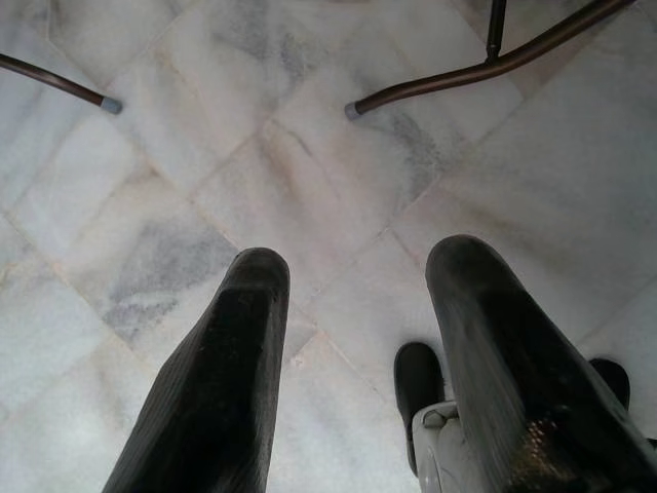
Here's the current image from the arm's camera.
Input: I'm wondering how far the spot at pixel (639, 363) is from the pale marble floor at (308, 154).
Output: 58.0 cm
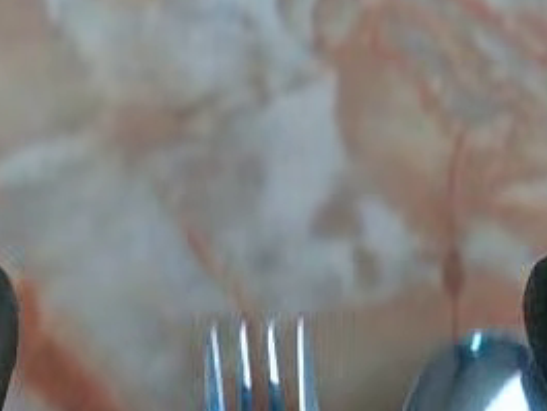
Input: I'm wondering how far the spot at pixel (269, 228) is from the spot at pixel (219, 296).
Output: 2.3 cm
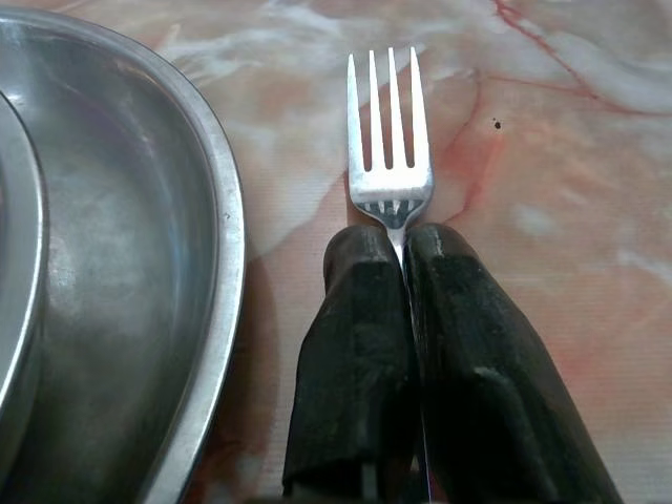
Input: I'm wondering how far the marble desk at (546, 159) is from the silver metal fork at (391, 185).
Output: 5.5 cm
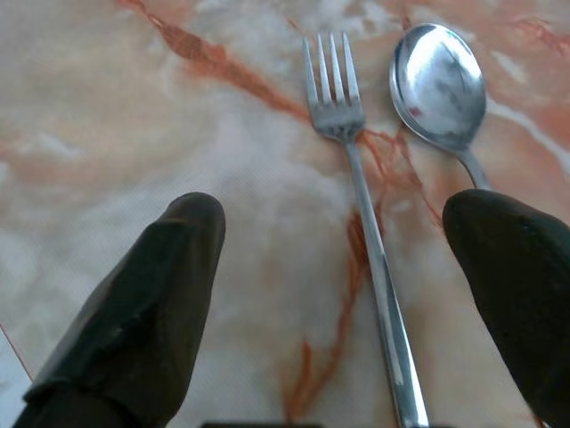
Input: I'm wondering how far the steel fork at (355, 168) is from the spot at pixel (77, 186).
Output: 11.8 cm
